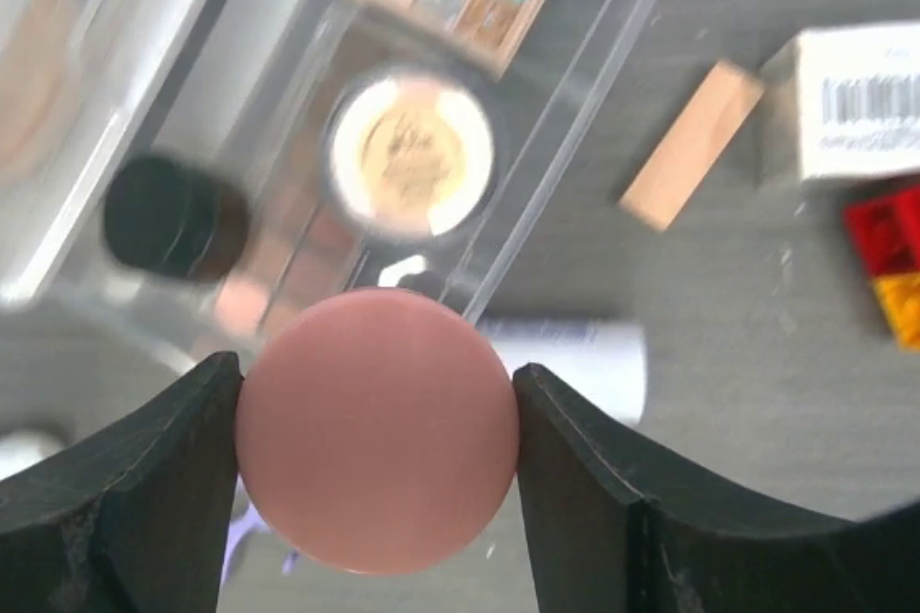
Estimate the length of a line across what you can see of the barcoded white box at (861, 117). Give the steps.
True span ≈ 5.8 cm
Opposite edges: (857, 26), (865, 178)
Span in the image = sqrt((865 - 857)^2 + (178 - 26)^2) = 152 px
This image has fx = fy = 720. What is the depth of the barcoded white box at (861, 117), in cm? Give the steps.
Distance from the camera = focal length * true span / span in the image = 720 * 5.8 / 152 = 27.5 cm
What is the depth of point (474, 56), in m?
0.259
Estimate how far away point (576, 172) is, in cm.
33.4
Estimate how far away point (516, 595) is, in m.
0.340
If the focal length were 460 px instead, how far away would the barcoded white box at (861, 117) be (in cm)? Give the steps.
Distance from the camera = focal length * true span / span in the image = 460 * 5.8 / 152 = 17.6 cm
